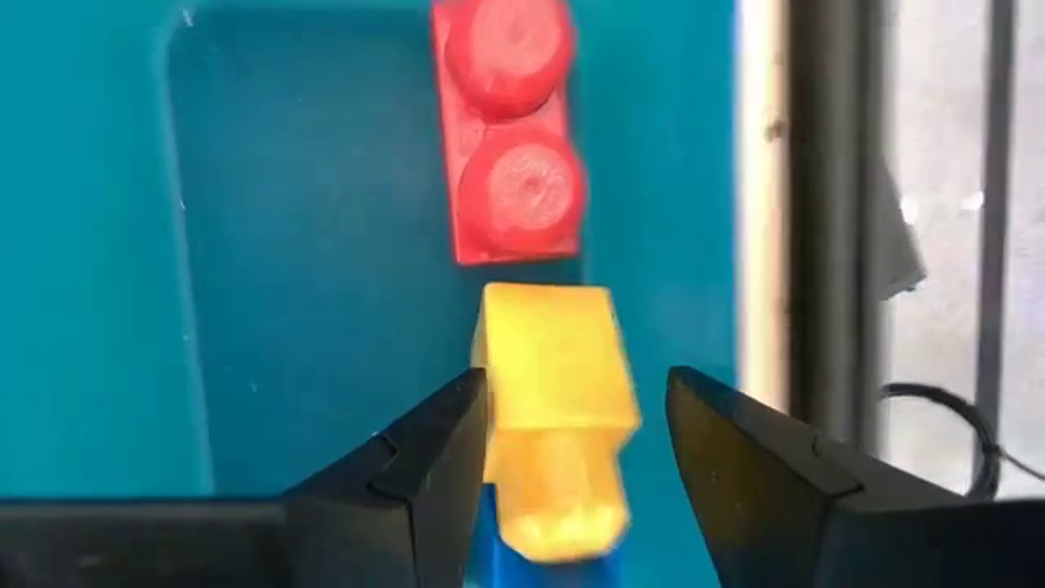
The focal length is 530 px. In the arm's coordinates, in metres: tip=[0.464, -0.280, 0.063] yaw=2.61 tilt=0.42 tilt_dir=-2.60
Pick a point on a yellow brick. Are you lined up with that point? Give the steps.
Yellow brick: pixel (546, 345)
Going straight down, the gripper lands at: (576, 386)
Error right in the image ≈ -0.005 m
Error up in the image ≈ 0.009 m
Image right, in the arm's axes = (cos(yaw), sin(yaw)) = (cos(2.61), sin(2.61)) = (-0.862, 0.507)
Image up, in the arm's axes = (-sin(yaw), cos(yaw)) = (-0.507, -0.862)
Move = error right · image right + error up · image up = -0.005 · (-0.862, 0.507) + 0.009 · (-0.507, -0.862) = (0.000, -0.010) m
New position = tip + move = (0.464, -0.280) + (0.000, -0.010) = (0.464, -0.290) m
Length of the move = √(0.000² + (-0.010)²) = 0.010 m
Lined up (within 0.02 m)? 0.010 < 0.02, so yes
